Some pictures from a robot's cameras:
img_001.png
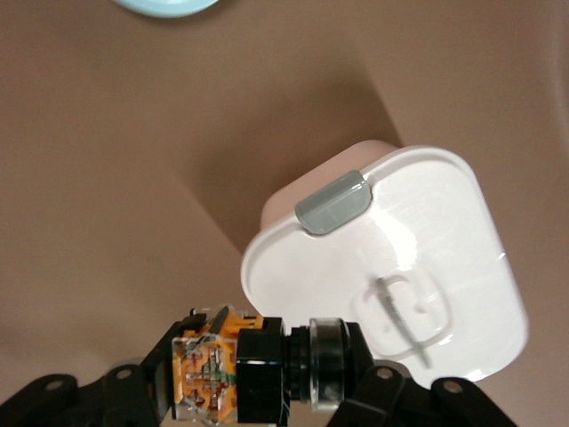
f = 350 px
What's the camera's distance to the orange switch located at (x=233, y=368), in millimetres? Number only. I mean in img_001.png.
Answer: 122
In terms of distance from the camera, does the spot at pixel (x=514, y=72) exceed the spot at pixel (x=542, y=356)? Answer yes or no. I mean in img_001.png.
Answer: no
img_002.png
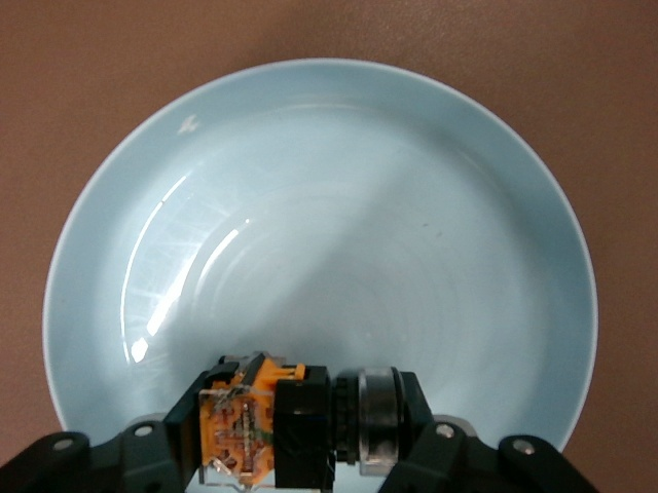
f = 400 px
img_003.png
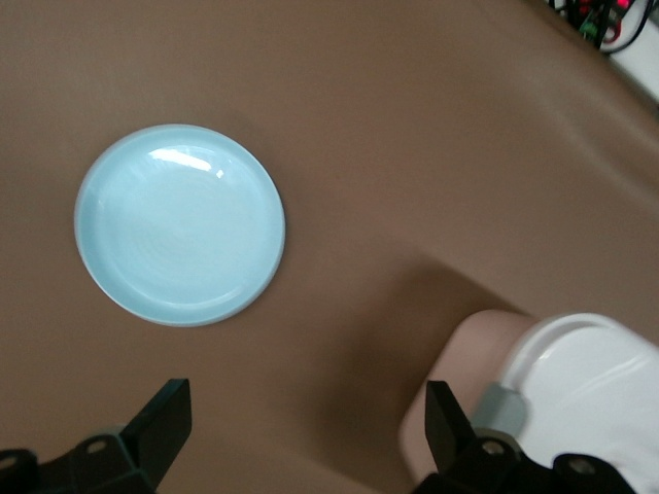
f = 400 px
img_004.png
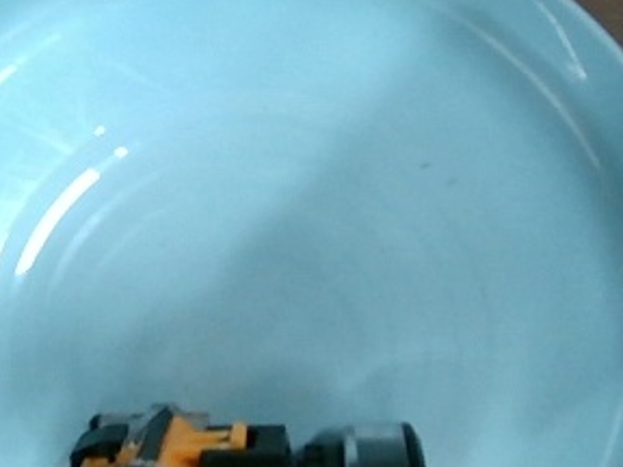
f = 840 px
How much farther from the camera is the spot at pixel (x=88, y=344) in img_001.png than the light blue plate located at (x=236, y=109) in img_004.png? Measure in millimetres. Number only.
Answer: 356
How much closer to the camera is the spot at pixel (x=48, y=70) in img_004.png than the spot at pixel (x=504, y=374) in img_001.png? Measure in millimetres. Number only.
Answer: 509
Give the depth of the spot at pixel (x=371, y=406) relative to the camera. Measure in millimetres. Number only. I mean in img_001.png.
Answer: 89
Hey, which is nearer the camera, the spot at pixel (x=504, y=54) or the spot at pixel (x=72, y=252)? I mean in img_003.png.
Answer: spot at pixel (x=72, y=252)
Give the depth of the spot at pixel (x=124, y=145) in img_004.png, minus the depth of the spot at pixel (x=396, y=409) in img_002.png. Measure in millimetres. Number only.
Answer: 39
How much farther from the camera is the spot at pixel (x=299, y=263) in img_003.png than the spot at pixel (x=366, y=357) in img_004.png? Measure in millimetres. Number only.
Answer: 237
